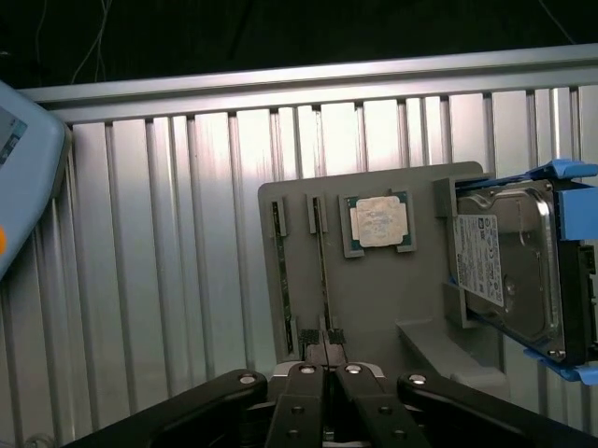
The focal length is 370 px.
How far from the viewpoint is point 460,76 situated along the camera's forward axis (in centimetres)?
34.0

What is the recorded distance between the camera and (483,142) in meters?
0.339

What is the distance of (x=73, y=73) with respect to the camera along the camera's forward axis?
118.7cm

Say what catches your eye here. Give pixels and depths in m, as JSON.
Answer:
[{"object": "tray", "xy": [299, 196], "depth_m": 0.339}, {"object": "ram stick", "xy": [282, 281], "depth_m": 0.331}]

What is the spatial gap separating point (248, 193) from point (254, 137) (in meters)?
0.053

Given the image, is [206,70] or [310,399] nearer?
[310,399]

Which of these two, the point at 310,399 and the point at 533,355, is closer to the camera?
the point at 310,399

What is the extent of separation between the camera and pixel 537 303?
0.205m

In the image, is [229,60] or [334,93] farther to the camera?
[229,60]

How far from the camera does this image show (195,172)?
35.0cm

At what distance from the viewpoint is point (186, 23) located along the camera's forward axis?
114.3 cm

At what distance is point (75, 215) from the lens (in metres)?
0.354

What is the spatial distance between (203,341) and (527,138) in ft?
1.181

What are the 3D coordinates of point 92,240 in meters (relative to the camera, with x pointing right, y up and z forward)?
(-0.198, -0.011, 0.352)

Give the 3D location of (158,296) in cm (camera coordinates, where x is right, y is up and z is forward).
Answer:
(-13.4, -6.5, 35.2)

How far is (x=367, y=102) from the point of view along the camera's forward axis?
34.2cm

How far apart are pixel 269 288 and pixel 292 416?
0.267 meters

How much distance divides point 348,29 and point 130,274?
1052 millimetres
